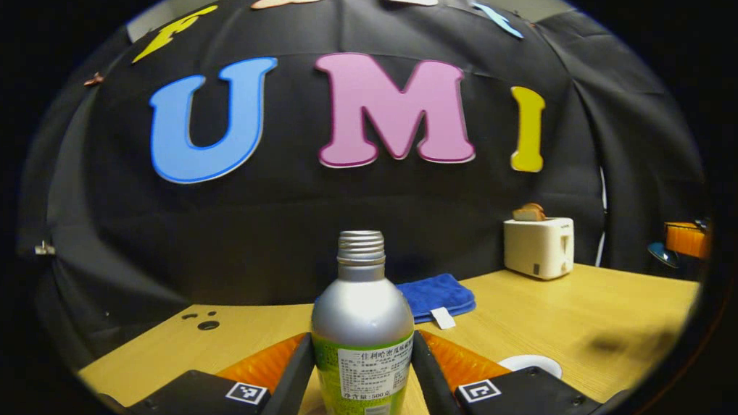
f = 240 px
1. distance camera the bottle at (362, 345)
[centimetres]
9.4 cm
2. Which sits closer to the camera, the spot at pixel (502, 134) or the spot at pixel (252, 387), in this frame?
The spot at pixel (252, 387)
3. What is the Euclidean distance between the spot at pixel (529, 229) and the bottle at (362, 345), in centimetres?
56.1 cm
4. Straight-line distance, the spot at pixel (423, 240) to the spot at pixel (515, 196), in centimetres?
30.6 cm
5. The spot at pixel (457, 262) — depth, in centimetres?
52.9 cm
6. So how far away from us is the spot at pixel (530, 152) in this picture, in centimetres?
52.3 cm
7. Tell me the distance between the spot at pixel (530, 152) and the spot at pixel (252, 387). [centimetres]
73.4 cm
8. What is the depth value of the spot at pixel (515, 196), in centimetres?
54.0 cm
